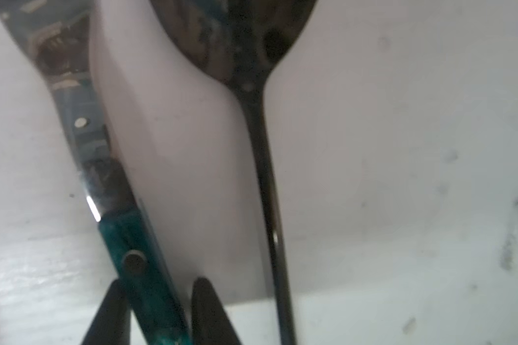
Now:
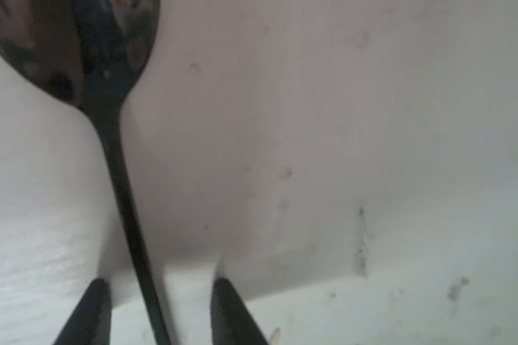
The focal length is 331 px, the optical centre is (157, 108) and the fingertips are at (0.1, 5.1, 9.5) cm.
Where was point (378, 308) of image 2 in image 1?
[516, 305]
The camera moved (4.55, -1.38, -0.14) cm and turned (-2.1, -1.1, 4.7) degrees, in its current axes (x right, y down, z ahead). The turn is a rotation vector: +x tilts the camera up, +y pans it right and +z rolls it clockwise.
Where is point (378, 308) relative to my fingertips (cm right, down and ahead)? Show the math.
Same point in image 1: (516, 305)
Lens distortion: small
With the camera's turn undone = (516, 305) rotated by (2.1, 1.1, -4.7) degrees = (538, 263)
Parallax in x = 538 - 378 = 160 px
Pixels from centre = 538 - 157 = 381 px
Depth = (focal length * move right - pixels from centre * move ahead) / parallax = (331 * 4.55 - 381 * (-0.14)) / 160 = (1506.05 - (-53.34)) / 160 = 1559.39 / 160 = 9.7 cm
Right of the camera ≈ 6.5 cm
Down from the camera ≈ 5.5 cm
From the fingertips = (right, down, depth) - fingertips = (6.5, 5.5, 9.7) - (0.1, 5.1, 9.5) = (6.4, 0.4, 0.2) cm
Would the fingertips close on that exact spot? no
